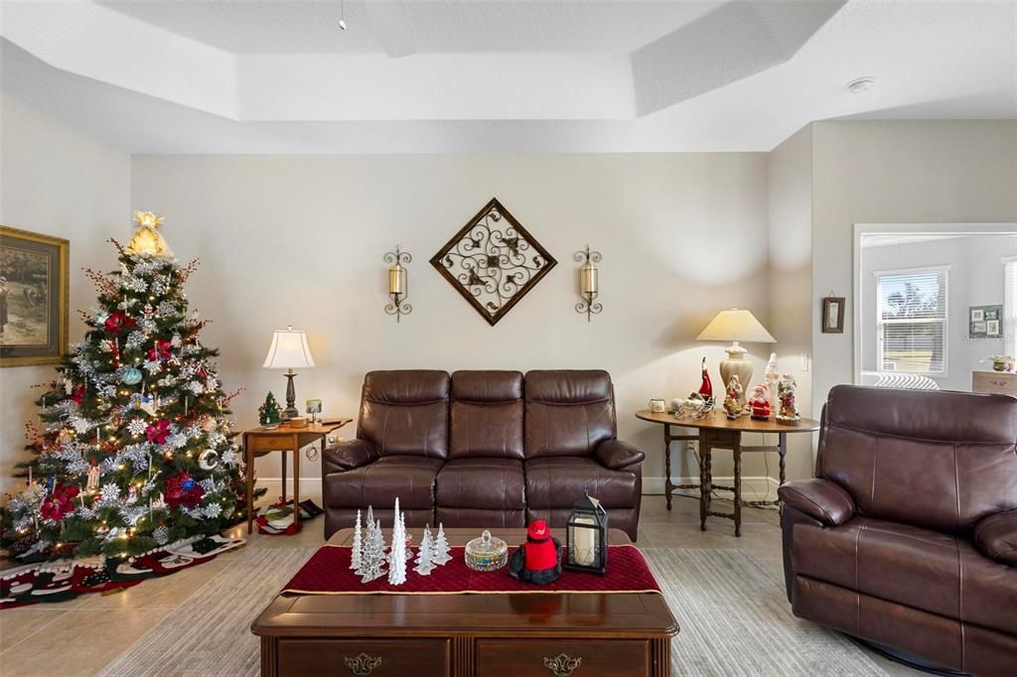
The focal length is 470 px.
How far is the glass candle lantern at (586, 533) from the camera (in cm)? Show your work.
Edges: (586, 493), (583, 572)
True size ~ 31.4 cm
Size in the image = sqrt((586 - 583)**2 + (572 - 493)**2) = 79 px
Depth = focal length * true size / size in the image = 470 * 31.4 / 79 = 186.8 cm
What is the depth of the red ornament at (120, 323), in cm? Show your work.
Edges: (104, 322), (136, 322)
True size ~ 20.8 cm
Size in the image = 136 - 104 = 32 px
Depth = focal length * true size / size in the image = 470 * 20.8 / 32 = 305.5 cm
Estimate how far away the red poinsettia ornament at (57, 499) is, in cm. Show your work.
Edges: (63, 482), (52, 521)
True size ~ 24.0 cm
Size in the image = sqrt((63 - 52)**2 + (521 - 482)**2) = 41 px
Depth = focal length * true size / size in the image = 470 * 24.0 / 41 = 275.1 cm
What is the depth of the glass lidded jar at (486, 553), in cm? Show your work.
Edges: (463, 550), (508, 550)
True size ~ 18.3 cm
Size in the image = 508 - 463 = 45 px
Depth = focal length * true size / size in the image = 470 * 18.3 / 45 = 191.1 cm
